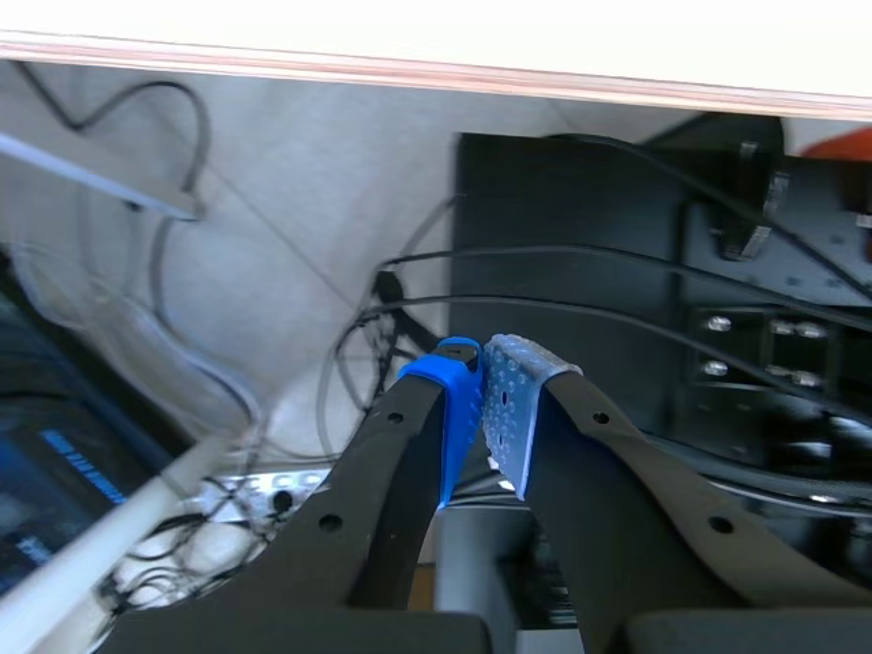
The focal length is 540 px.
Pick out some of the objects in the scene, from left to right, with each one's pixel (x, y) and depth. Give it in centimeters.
grey metal bar: [27, 135], 43.2 cm
white pipe: [37, 604], 37.8 cm
white power strip: [263, 495], 83.1 cm

